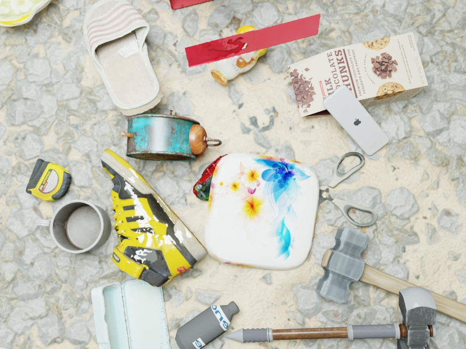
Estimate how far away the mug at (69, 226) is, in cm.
73.0
